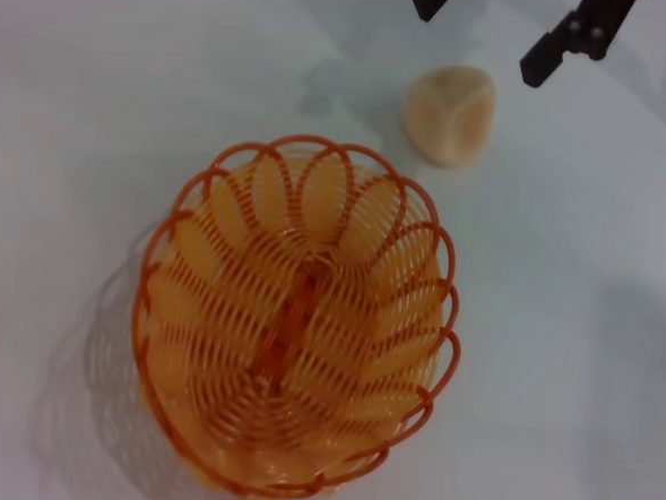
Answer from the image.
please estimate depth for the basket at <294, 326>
31.3 cm
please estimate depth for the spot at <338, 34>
47.2 cm
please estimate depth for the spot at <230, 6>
44.8 cm
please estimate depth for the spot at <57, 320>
29.3 cm
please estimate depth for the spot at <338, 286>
33.3 cm
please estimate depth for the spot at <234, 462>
26.4 cm
